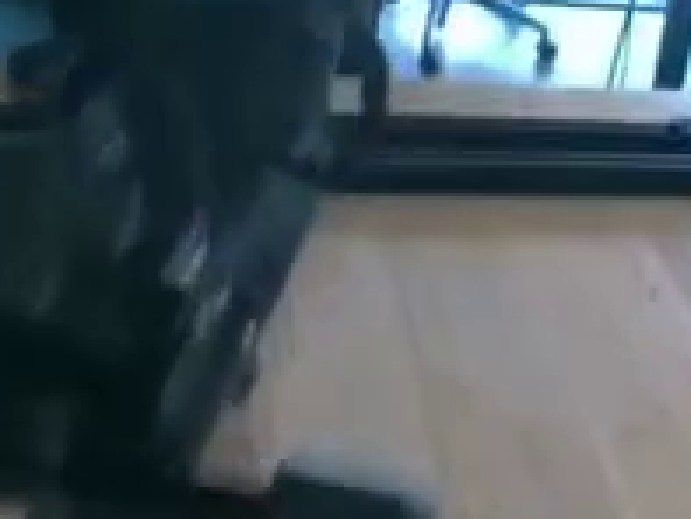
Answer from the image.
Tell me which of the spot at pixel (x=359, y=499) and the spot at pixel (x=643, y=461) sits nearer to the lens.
The spot at pixel (x=359, y=499) and the spot at pixel (x=643, y=461) differ in depth, and the closer of them is the spot at pixel (x=359, y=499).
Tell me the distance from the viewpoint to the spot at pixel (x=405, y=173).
Relative to the camera, the spot at pixel (x=405, y=173) sits at a depth of 27.5 inches.
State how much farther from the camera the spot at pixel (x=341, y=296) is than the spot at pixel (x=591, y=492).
The difference in camera distance, the spot at pixel (x=341, y=296) minus the spot at pixel (x=591, y=492), is 5.1 inches.
